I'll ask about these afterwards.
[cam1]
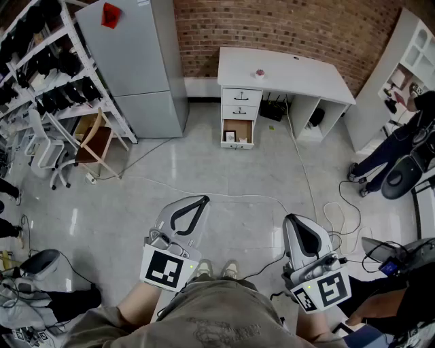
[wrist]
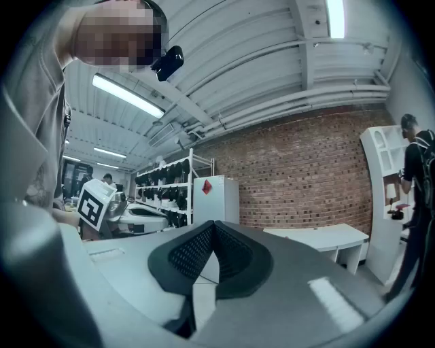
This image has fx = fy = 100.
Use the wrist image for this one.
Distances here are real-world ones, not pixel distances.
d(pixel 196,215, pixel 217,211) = 0.35 m
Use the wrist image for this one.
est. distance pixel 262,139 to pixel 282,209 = 1.17 m
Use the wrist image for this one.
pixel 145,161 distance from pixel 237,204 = 4.92 m
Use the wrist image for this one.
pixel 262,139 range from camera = 1.63 m
